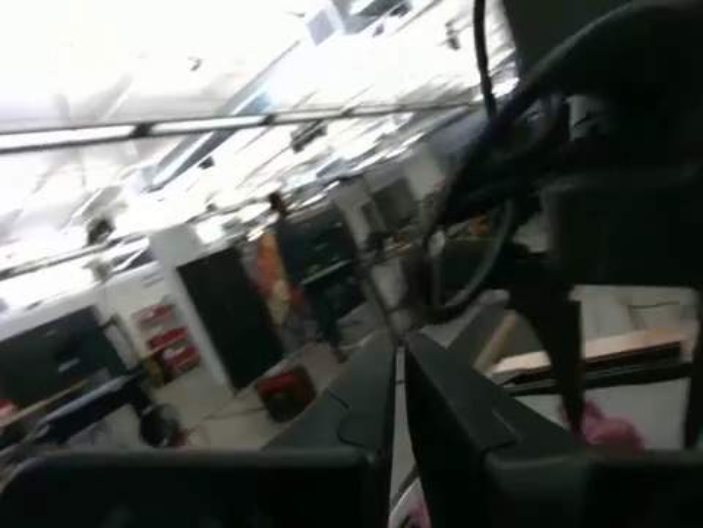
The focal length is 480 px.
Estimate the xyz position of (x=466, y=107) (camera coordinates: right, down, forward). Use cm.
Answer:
(134.2, -182.0, 553.3)

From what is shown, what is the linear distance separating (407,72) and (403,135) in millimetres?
694

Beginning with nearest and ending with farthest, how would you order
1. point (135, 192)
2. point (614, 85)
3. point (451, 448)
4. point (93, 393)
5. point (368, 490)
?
point (368, 490) → point (451, 448) → point (614, 85) → point (93, 393) → point (135, 192)

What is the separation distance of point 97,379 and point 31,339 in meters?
0.46

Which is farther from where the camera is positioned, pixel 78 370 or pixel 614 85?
pixel 78 370

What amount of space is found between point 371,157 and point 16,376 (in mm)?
3968

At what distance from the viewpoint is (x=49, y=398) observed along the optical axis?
9.596 feet

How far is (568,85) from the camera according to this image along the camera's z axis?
0.18 m

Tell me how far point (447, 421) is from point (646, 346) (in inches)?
29.12

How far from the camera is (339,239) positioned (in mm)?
4421

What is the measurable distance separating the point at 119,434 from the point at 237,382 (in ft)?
3.98

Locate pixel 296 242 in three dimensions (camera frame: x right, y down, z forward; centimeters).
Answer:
(-50.1, -19.3, 434.8)

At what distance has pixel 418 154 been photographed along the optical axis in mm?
5544

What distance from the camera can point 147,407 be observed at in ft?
10.44

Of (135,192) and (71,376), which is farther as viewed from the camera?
(135,192)

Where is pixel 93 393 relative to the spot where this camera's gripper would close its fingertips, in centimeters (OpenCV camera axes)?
(-165.0, 80.2, 288.4)

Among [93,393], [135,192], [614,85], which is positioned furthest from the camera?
[135,192]

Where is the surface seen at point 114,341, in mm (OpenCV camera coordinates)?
(-1613, 525, 3228)

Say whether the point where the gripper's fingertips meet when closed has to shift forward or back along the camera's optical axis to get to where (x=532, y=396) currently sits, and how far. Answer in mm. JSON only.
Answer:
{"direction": "forward", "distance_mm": 604}

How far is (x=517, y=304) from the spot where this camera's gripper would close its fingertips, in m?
0.15

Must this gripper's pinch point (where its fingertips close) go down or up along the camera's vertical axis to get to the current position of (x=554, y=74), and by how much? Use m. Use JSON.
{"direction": "up", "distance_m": 0.089}

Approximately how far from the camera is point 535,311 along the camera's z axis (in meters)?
0.23

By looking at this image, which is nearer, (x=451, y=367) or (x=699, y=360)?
(x=451, y=367)

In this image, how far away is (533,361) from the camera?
2.676 feet

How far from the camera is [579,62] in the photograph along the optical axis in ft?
0.55

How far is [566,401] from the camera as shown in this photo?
23.6cm

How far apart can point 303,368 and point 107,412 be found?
1.47 m
